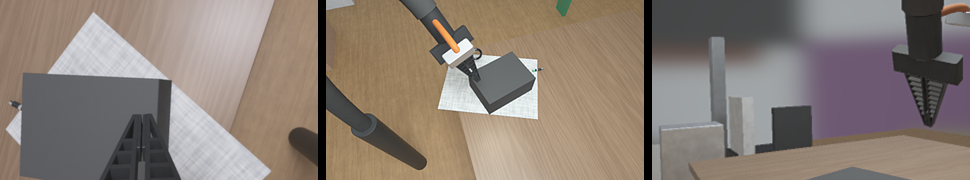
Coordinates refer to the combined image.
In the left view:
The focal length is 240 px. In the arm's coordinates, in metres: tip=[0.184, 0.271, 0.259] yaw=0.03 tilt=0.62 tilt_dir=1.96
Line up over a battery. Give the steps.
Battery: pixel (15, 104)
Where the gripper would land if lowered vertically: (182, 101)
Error right in the picture ≈ -0.302 m
Error up in the picture ≈ 0.003 m
Picture right, in the arm's axes = (cos(yaw), sin(yaw)) = (cos(0.03), sin(0.03)) = (1.000, 0.030)
Picture up, in the arm's axes = (-sin(yaw), cos(yaw)) = (-0.030, 1.000)
Move = error right · picture right + error up · picture up = -0.302 · (1.000, 0.030) + 0.003 · (-0.030, 1.000) = (-0.302, -0.006) m
Goal = tip + move = (0.184, 0.271) + (-0.302, -0.006) = (-0.118, 0.265) m
Length of the move = √((-0.302)² + (-0.006)²) = 0.302 m
Already lined up (within 0.02 m)? 0.302 ≥ 0.02, so no
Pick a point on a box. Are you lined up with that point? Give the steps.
Box: pixel (83, 121)
Where the gripper would land if lowered vertically: (182, 101)
Error right in the picture ≈ -0.120 m
Error up in the picture ≈ -0.017 m
Picture right, in the arm's axes = (cos(yaw), sin(yaw)) = (cos(0.03), sin(0.03)) = (1.000, 0.030)
Picture up, in the arm's axes = (-sin(yaw), cos(yaw)) = (-0.030, 1.000)
Move = error right · picture right + error up · picture up = -0.120 · (1.000, 0.030) + (-0.017) · (-0.030, 1.000) = (-0.119, -0.021) m
Goal = tip + move = (0.184, 0.271) + (-0.119, -0.021) = (0.065, 0.250) m
Length of the move = √((-0.119)² + (-0.021)²) = 0.121 m
Lined up (within 0.02 m)? 0.121 ≥ 0.02, so no
